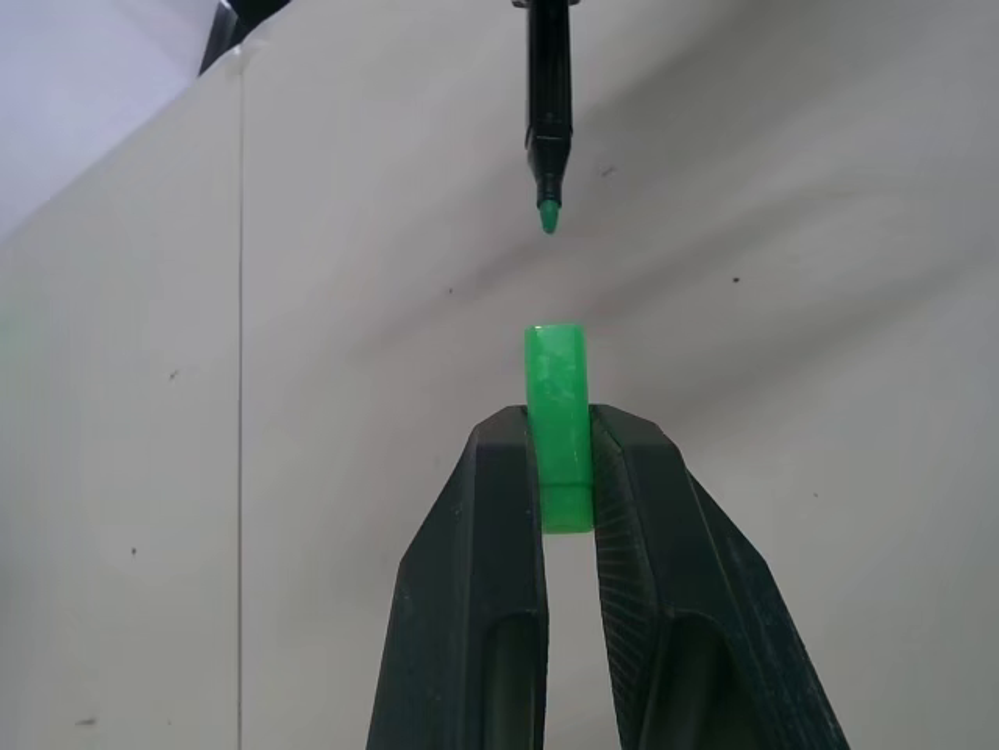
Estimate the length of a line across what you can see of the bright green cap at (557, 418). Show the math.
Real size ≈ 3.2 cm
Endpoints: (553, 326), (564, 533)
Size in pixels = √((564 − 553)² + (533 − 326)²) = 207 px
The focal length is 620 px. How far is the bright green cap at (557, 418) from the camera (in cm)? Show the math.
Depth = focal length × real size ÷ size in pixels = 620 × 3.2 ÷ 207 = 9.6 cm
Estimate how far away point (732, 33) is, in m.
0.24
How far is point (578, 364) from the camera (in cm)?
9.6
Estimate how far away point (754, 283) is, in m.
0.19
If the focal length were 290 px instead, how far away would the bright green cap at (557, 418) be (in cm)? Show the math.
Depth = focal length × real size ÷ size in pixels = 290 × 3.2 ÷ 207 = 4.5 cm
